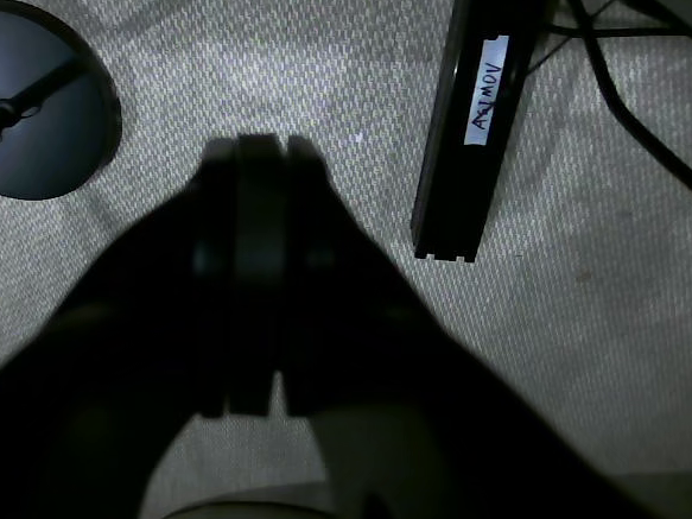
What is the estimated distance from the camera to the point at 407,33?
0.471m

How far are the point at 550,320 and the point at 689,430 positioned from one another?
202 millimetres

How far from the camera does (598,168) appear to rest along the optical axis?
550 millimetres

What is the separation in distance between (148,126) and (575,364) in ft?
1.532

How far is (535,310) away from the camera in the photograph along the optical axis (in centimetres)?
63.9

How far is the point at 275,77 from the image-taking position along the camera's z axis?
496 millimetres

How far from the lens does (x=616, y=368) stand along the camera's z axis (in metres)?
0.672

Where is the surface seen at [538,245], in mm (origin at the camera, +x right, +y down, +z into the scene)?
(166, -14, 597)

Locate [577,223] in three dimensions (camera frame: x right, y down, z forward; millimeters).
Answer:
(195, -32, 583)

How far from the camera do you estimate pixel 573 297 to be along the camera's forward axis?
24.68 inches

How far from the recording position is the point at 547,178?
1.832 feet

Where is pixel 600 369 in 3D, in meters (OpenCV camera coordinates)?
(0.244, 0.106, 0.675)

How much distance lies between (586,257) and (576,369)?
135 millimetres

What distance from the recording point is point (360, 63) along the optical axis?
0.485m

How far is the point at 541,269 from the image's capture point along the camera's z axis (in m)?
0.612
